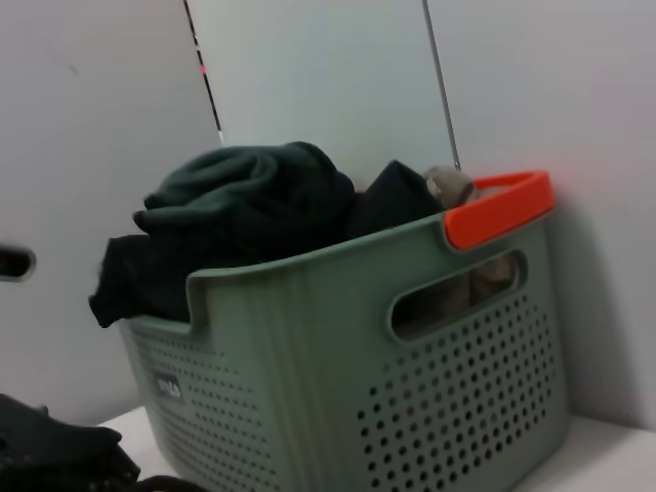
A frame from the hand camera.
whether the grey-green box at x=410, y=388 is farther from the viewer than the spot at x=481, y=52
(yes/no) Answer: No.
